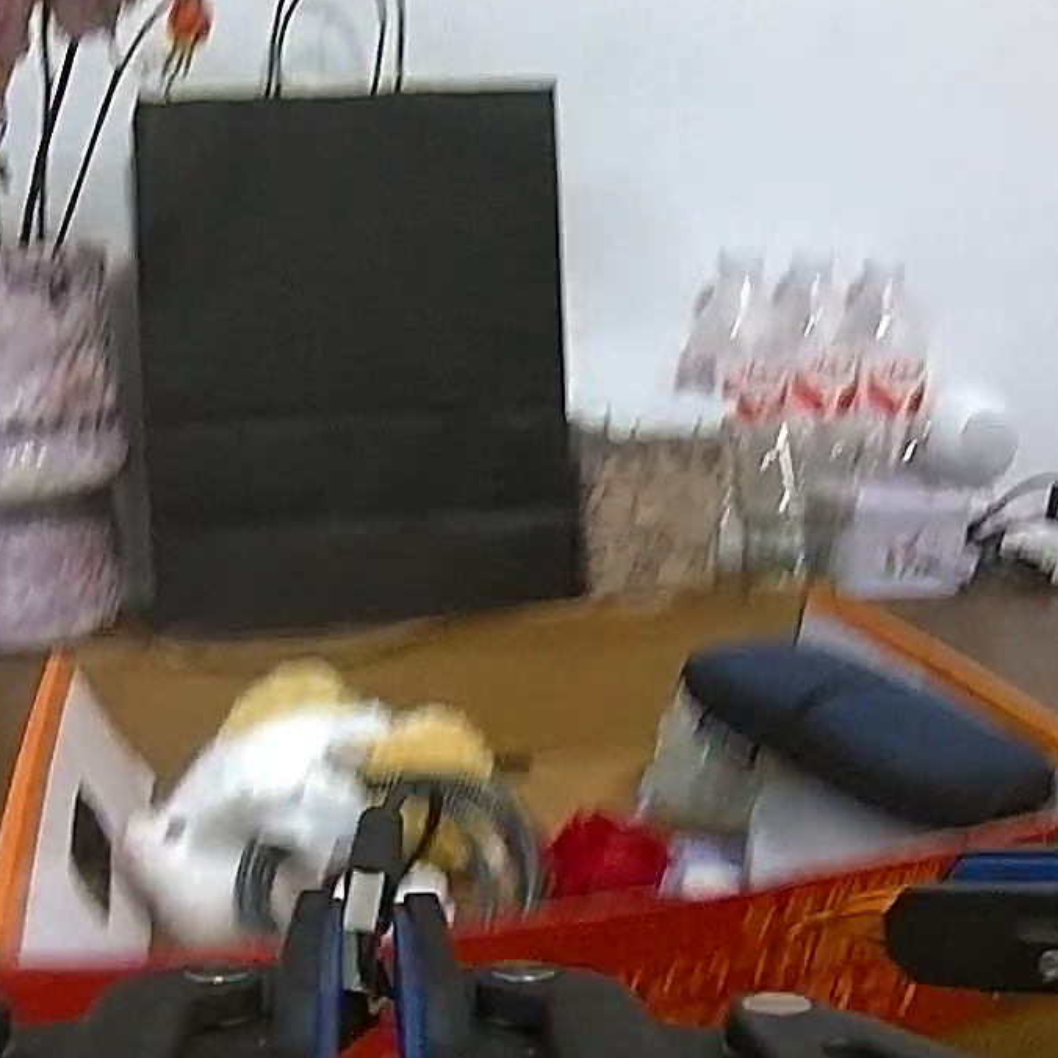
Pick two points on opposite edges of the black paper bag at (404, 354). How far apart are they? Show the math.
Actual size ≈ 24.9 cm
Edges: (140, 367), (562, 347)
Size in pixels = √((562 - 140)² + (367 - 347)²) = 422 px
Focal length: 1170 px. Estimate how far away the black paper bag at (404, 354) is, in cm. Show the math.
Distance = focal length × actual size / size in pixels = 1170 × 24.9 / 422 = 69.0 cm
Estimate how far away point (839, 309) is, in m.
0.797
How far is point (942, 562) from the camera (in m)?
0.733
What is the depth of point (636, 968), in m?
0.267
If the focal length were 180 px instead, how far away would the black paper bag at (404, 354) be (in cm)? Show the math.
Distance = focal length × actual size / size in pixels = 180 × 24.9 / 422 = 10.6 cm
